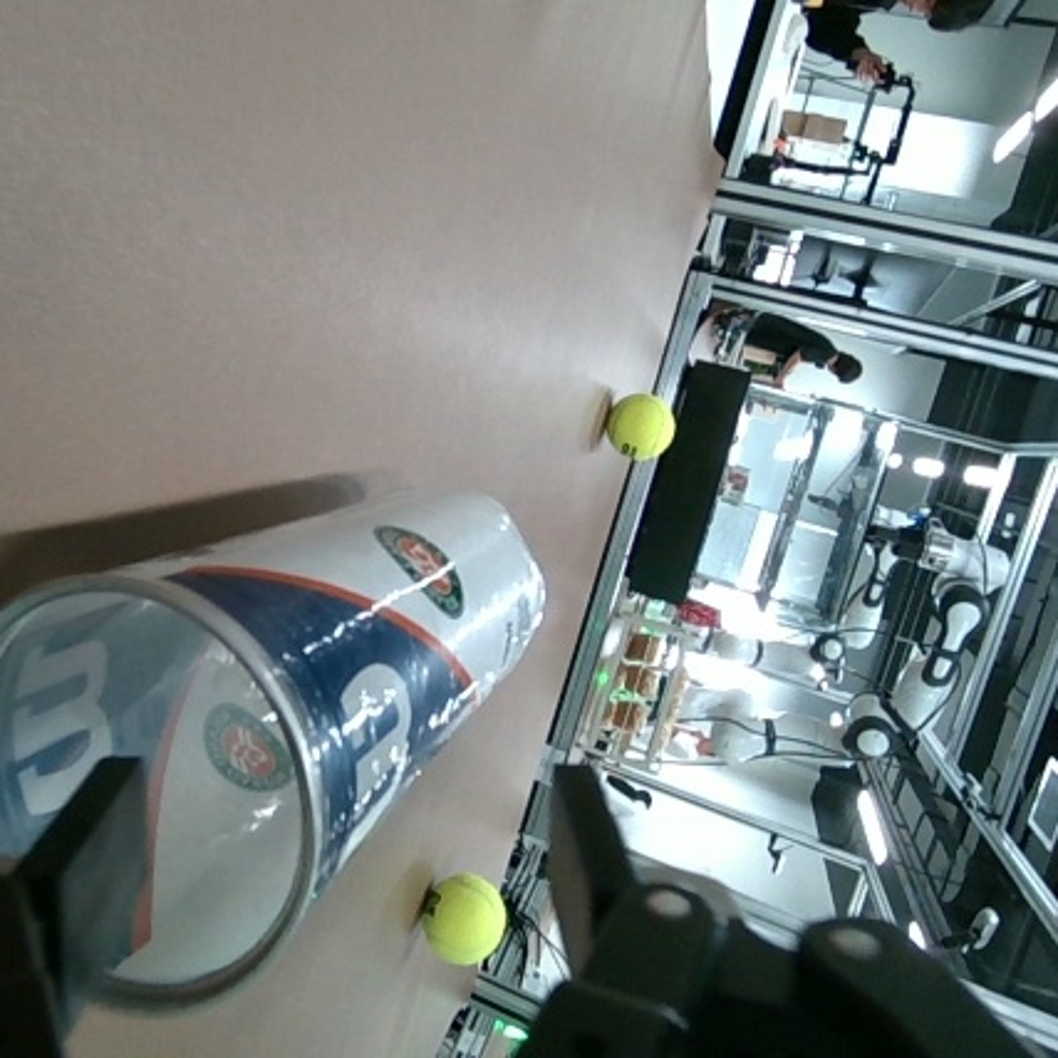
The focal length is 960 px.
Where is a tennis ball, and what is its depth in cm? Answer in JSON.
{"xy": [464, 910], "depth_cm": 75.3}
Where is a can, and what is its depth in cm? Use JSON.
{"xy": [283, 672], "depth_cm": 16.5}
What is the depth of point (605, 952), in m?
0.102
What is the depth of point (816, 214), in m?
1.205
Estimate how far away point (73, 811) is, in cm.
13.6
